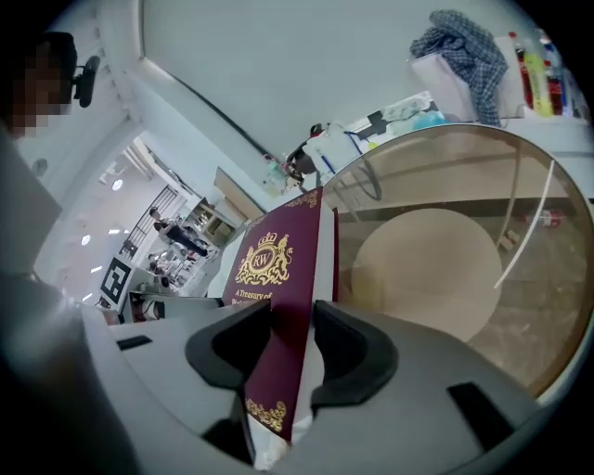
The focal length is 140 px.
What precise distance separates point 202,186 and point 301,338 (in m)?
2.802

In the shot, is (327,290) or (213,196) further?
(213,196)

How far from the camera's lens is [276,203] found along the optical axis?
1282 mm

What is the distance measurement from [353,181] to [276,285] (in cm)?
50.3

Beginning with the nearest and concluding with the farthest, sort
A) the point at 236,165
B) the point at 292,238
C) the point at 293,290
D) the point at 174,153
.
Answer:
the point at 293,290
the point at 292,238
the point at 236,165
the point at 174,153

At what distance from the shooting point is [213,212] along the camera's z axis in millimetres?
2050

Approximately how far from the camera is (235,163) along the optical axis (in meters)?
1.055

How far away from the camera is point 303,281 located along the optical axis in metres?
0.101

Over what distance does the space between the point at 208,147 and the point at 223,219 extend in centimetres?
129.3

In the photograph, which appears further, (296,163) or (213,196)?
(213,196)

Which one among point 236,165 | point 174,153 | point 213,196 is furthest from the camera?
point 213,196

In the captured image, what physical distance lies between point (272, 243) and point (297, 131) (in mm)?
941

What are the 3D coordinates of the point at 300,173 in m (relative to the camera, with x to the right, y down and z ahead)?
(0.040, -0.416, 0.938)

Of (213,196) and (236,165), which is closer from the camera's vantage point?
(236,165)

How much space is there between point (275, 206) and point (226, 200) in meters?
1.148

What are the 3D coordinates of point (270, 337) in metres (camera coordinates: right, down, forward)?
(-0.019, 0.082, 0.095)

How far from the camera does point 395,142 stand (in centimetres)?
35.5

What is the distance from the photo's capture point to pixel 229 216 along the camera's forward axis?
2175mm

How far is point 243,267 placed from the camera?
0.136m

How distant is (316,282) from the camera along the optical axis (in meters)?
0.099

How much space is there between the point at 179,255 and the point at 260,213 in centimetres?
223.5

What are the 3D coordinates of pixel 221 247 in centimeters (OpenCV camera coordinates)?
(-125.6, 23.9, 225.4)

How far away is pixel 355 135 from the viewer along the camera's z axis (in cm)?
50.7
